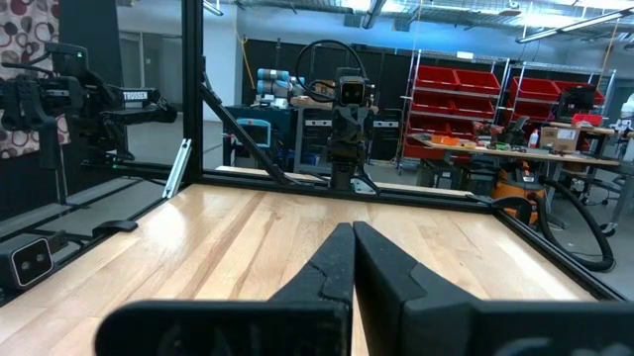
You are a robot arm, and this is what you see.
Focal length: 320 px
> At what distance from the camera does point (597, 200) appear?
Approximately 137 in.
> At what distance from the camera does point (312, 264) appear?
Approximately 3 in.
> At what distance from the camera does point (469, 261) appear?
Approximately 20 in.
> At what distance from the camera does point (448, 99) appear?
Approximately 150 in.
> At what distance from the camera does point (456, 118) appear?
Approximately 144 in.
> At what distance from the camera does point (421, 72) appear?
Approximately 151 in.
